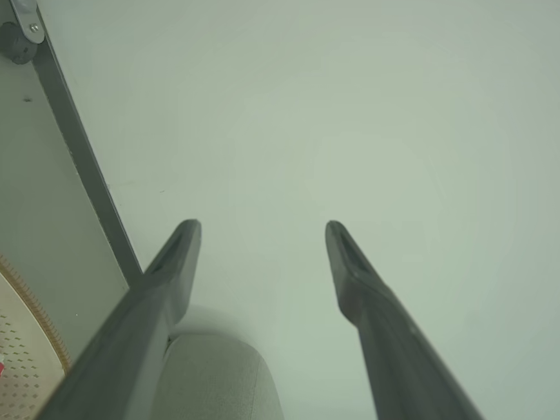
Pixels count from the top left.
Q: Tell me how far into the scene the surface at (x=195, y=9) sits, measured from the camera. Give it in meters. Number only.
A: 0.513
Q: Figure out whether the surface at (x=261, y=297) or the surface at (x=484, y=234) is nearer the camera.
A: surface at (x=484, y=234)
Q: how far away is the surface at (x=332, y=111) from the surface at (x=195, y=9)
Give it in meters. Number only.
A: 0.289
